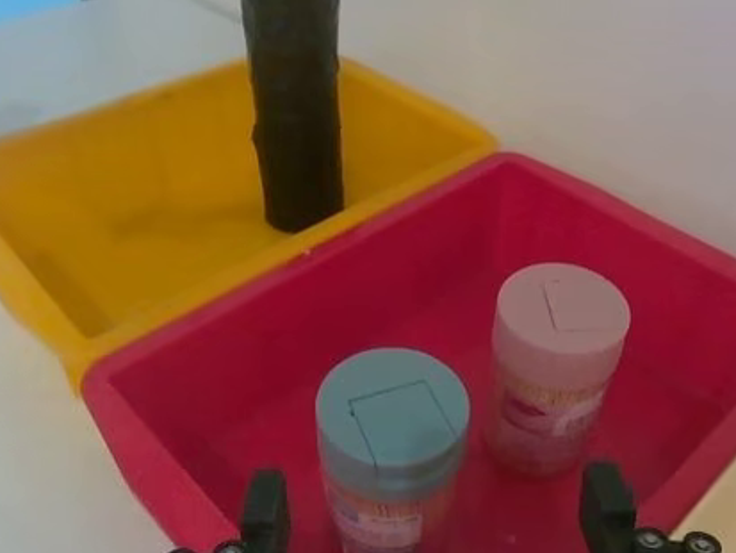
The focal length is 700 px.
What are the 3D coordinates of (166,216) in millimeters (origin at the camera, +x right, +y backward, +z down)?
(-121, -434, -35)

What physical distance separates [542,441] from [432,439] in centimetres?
8.1

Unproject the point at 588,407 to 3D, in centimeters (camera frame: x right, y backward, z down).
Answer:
(8.7, -26.9, 5.2)

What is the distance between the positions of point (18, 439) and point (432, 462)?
0.713 ft

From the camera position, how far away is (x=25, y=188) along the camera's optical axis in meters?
0.393

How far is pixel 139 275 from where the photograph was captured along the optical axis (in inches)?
16.08

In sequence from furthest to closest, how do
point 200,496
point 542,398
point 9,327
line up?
point 9,327 > point 542,398 > point 200,496

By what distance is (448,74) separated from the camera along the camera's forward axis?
470mm

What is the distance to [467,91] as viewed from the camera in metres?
0.464

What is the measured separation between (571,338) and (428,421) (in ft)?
0.221

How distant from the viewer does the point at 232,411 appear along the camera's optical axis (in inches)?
12.11

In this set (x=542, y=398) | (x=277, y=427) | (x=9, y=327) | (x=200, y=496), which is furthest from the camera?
(x=9, y=327)

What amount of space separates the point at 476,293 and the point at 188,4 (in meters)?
0.479

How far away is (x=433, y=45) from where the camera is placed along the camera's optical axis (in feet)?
1.539

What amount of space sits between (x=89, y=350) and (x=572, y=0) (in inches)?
11.97

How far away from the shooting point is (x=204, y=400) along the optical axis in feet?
0.964

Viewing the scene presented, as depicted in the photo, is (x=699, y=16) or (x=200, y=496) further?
(x=699, y=16)

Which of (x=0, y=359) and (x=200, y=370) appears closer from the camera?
(x=200, y=370)

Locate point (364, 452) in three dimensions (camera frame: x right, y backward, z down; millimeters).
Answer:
(-1, -214, 55)

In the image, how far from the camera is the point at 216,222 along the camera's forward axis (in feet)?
1.449

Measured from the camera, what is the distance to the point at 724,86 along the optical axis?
0.342m

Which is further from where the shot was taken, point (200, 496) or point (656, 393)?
point (656, 393)

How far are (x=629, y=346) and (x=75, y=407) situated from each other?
27.5cm
